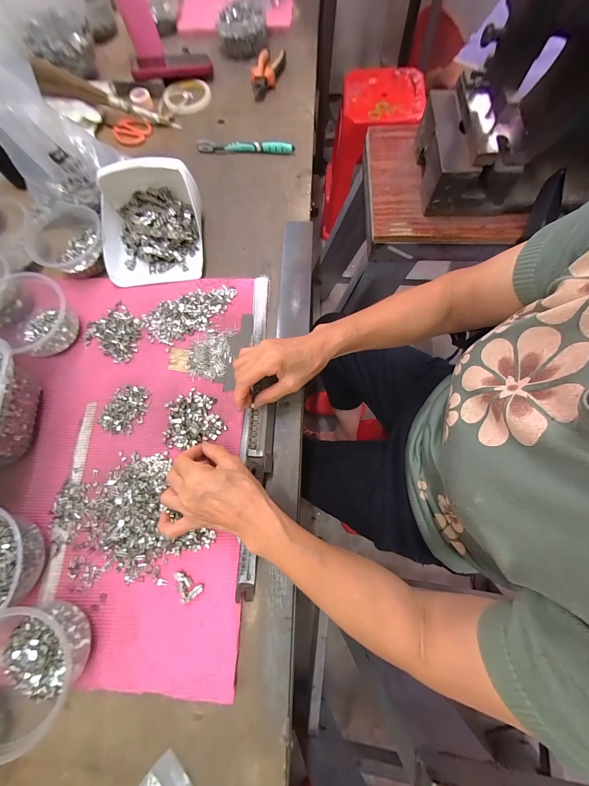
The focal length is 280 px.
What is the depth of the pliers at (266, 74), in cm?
59.9
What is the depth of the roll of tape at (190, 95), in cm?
59.3
